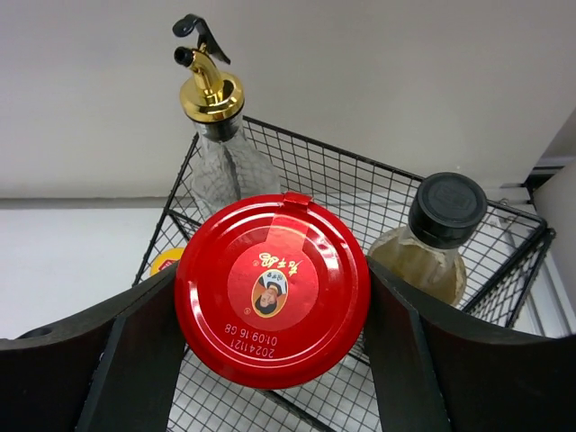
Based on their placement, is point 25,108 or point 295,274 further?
point 25,108

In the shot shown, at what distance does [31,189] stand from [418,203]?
61.4cm

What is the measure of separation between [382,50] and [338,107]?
0.260 ft

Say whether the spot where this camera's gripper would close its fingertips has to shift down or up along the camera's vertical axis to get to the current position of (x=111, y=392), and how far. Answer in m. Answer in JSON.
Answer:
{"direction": "down", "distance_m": 0.019}

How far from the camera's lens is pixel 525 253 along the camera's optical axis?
22.2 centimetres

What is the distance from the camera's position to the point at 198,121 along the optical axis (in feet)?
0.639

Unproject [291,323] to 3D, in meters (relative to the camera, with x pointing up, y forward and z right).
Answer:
(-0.033, 0.112, 0.000)

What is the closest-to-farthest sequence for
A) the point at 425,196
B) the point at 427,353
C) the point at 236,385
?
the point at 427,353 < the point at 425,196 < the point at 236,385

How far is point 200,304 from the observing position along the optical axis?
0.370 ft

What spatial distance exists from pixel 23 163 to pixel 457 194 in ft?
1.906

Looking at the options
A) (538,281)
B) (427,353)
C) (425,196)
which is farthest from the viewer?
(538,281)

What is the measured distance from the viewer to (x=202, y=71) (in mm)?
178

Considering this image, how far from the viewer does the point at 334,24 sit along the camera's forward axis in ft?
1.077

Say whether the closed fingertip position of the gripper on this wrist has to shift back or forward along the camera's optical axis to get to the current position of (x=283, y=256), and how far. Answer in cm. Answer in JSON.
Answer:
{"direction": "back", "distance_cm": 3.0}

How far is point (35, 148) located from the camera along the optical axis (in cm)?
48.1

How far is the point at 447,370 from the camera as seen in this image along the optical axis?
0.065 m

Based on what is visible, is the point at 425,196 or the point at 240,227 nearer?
the point at 240,227

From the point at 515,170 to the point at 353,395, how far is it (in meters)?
0.368

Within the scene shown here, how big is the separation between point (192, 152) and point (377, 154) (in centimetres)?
26.6

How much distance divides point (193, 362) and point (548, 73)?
19.23 inches

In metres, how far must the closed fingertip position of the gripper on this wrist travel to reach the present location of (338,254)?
0.036

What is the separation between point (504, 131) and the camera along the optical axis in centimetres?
42.7

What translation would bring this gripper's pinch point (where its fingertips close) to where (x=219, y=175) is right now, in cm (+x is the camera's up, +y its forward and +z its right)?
(4.8, 9.4, -4.3)

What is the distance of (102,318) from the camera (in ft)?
0.278

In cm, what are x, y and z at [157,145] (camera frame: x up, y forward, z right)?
(9.6, 46.7, -17.5)

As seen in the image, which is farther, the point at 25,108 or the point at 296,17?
the point at 25,108

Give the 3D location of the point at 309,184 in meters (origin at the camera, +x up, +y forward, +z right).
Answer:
(0.049, 0.518, 0.028)
